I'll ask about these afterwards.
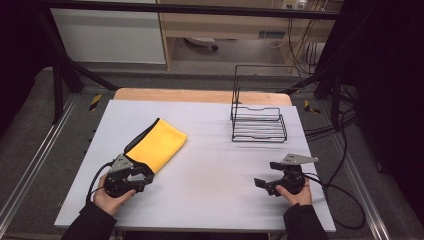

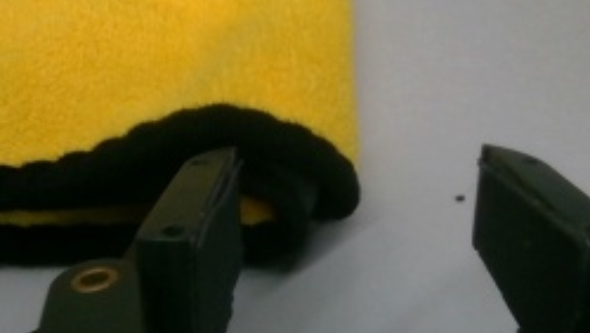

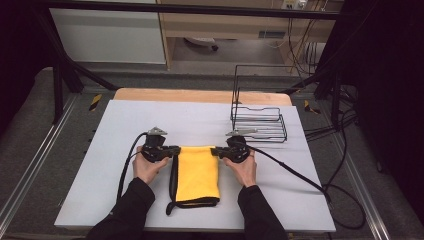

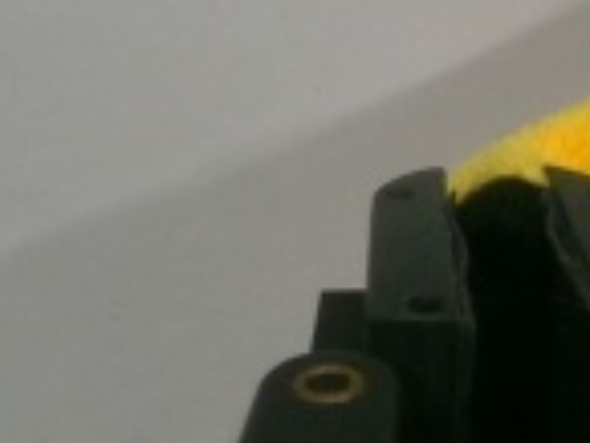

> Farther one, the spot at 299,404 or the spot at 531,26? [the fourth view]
The spot at 531,26.
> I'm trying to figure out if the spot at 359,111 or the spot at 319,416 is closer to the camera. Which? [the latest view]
The spot at 319,416.
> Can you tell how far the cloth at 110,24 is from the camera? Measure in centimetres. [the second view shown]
14.4 cm.
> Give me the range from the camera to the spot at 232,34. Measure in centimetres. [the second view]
14.3 cm.
